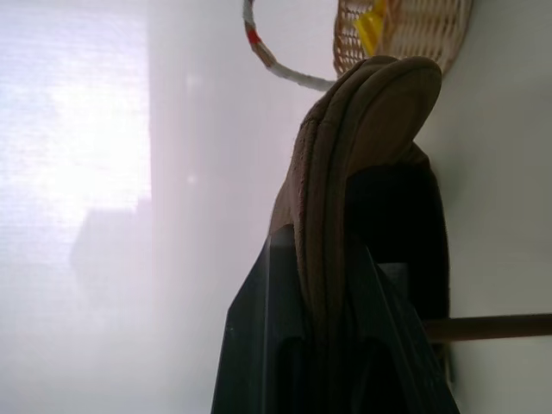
**Question:** Find which of the point at (379, 92) and the point at (5, 151) lies farther from the camera. Return JSON.
**Answer:** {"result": "point at (5, 151)"}

**Question:** Depth to the point at (372, 310), please. Give it in centimeters. A rough figure will do. Return JSON.
**Answer:** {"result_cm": 6}

**Question:** distance the point at (140, 269) and the point at (71, 17)
Give it in centimeters. A rough figure will do. Return JSON.
**Answer:** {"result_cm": 48}

